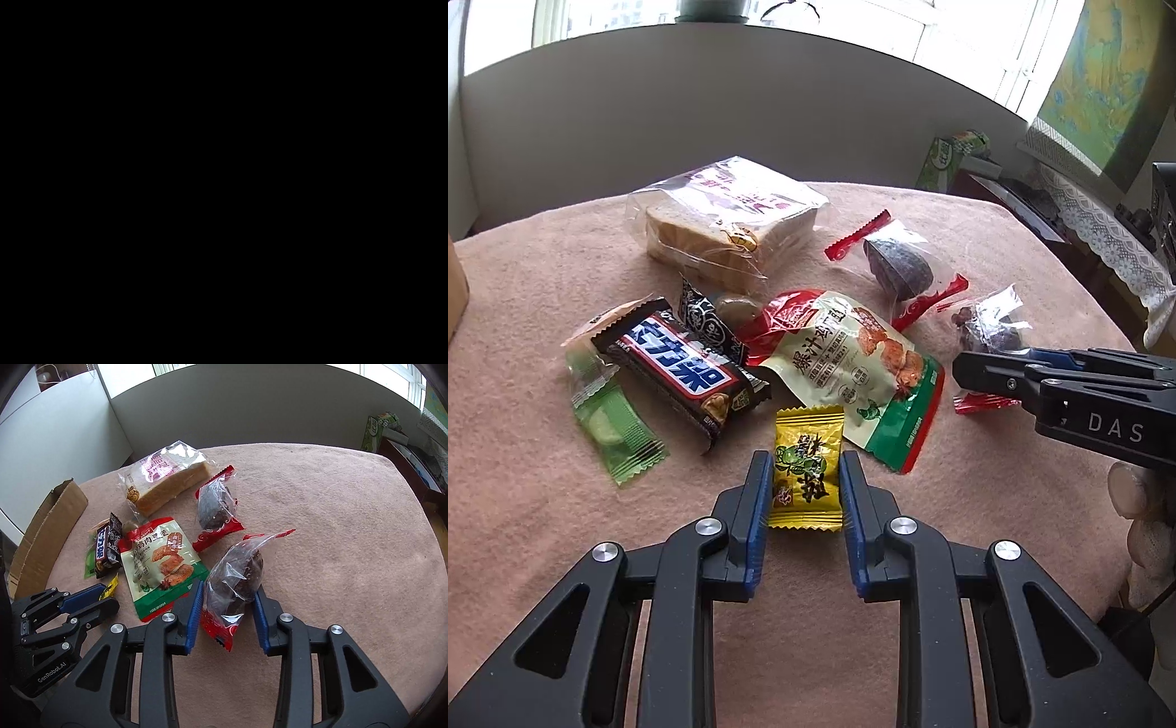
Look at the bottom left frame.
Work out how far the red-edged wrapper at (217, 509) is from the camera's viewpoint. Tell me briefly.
The red-edged wrapper at (217, 509) lies at roughly 5.5 in from the camera.
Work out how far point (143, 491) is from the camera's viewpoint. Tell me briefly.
Point (143, 491) lies at roughly 6.9 in from the camera.
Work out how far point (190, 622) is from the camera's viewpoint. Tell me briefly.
Point (190, 622) lies at roughly 3.0 in from the camera.
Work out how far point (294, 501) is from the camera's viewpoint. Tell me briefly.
Point (294, 501) lies at roughly 6.8 in from the camera.
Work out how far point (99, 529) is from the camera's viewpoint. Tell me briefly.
Point (99, 529) lies at roughly 7.4 in from the camera.
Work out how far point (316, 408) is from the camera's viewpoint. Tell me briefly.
Point (316, 408) lies at roughly 17.9 in from the camera.
